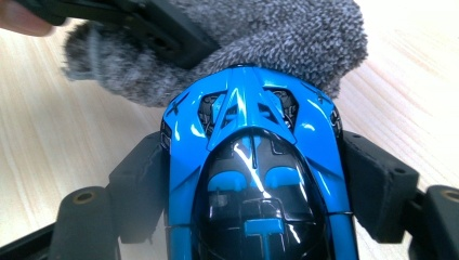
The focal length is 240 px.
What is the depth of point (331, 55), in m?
0.10
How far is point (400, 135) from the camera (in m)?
0.17
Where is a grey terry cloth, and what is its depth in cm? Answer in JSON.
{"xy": [300, 37], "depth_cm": 10.3}
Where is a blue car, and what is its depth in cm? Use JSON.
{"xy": [259, 207], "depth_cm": 6.5}
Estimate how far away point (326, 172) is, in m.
0.07
